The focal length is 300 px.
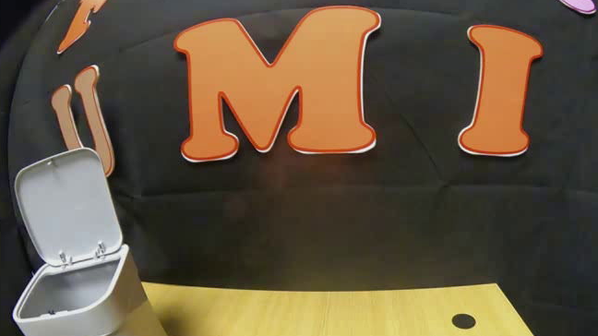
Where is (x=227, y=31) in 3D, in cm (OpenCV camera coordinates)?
(-14.1, -28.0, 47.3)

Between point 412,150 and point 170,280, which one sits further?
point 170,280

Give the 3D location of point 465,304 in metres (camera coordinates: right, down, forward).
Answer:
(0.382, 0.353, 0.539)

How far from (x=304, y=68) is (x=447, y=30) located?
0.260 meters

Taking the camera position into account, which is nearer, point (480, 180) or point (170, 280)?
point (480, 180)

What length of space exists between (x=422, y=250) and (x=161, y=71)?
699mm

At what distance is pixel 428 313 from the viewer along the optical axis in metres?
0.530

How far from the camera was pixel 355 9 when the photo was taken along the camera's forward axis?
44.1cm

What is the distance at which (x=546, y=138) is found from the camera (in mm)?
452

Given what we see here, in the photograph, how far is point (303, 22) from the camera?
18.10 inches

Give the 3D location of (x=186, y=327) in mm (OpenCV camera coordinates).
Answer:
(-289, 389, 566)

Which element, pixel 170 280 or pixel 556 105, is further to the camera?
pixel 170 280

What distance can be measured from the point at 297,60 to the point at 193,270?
0.598m

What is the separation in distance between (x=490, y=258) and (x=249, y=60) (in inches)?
28.26

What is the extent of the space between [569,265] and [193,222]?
991mm

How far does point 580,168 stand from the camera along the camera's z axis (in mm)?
444

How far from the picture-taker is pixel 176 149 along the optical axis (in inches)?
22.43

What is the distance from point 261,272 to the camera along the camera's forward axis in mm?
666

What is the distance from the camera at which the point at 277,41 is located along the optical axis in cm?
47.6

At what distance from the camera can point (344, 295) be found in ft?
2.106

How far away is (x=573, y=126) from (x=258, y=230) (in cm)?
73.3
